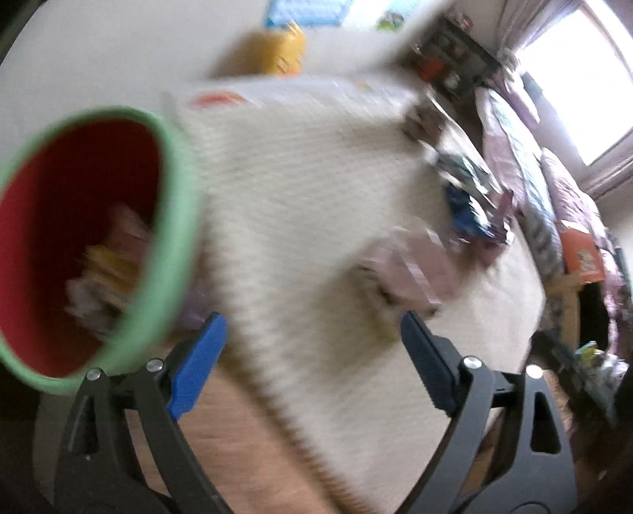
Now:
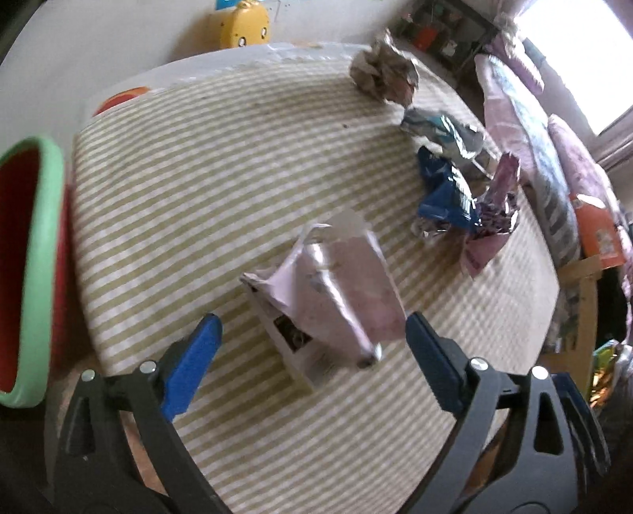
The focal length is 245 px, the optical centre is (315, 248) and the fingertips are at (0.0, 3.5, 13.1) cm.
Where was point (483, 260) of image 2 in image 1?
[488, 263]
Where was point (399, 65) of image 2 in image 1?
[437, 117]
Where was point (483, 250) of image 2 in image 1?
[489, 256]
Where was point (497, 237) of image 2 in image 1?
[498, 247]
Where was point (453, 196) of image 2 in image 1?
[474, 217]
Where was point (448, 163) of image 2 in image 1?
[467, 194]
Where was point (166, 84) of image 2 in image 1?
[261, 98]
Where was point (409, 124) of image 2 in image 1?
[438, 162]
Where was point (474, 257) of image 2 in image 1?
[484, 260]
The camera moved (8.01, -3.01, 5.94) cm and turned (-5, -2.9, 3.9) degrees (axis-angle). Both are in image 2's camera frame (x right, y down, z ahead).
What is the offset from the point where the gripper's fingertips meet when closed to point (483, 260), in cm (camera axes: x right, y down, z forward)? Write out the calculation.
Same point in image 1: (488, 263)
Lens distortion: too large to triangulate
Depth by eye ~ 17.1 cm
Right of the camera ~ 14.2 cm
Down from the camera ~ 1.0 cm
From the fingertips = (right, down, depth) - fingertips = (14.2, 1.0, 17.1) - (0.0, 3.5, 13.1) = (14.2, -2.5, 4.0) cm
Between the fingers? no
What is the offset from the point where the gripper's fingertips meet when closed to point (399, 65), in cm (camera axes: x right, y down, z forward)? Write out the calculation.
Same point in image 1: (437, 117)
Lens distortion: too large to triangulate
Depth by eye ~ 18.4 cm
Right of the camera ~ 8.5 cm
Down from the camera ~ -18.5 cm
From the fingertips = (right, down, depth) - fingertips = (8.5, -18.5, 18.4) - (0.0, 3.5, 13.1) = (8.5, -22.0, 5.3) cm
Between the fingers? no
